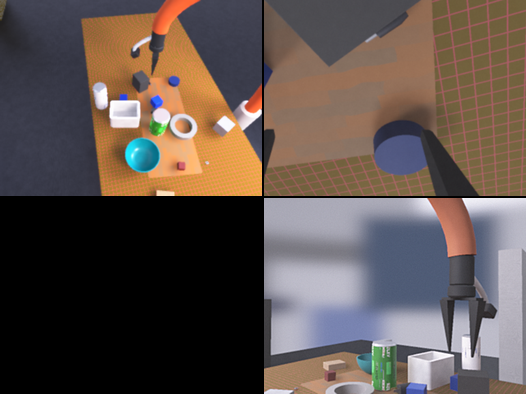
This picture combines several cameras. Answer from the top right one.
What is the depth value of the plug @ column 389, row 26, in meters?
about 0.198 m
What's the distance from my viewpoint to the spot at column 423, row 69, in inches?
about 9.3 in
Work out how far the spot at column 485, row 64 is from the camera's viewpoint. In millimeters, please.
about 242 mm
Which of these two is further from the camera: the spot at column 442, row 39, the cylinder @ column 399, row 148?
the cylinder @ column 399, row 148
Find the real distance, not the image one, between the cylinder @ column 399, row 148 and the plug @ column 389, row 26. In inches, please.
about 4.5 in
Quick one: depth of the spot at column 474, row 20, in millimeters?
about 217 mm
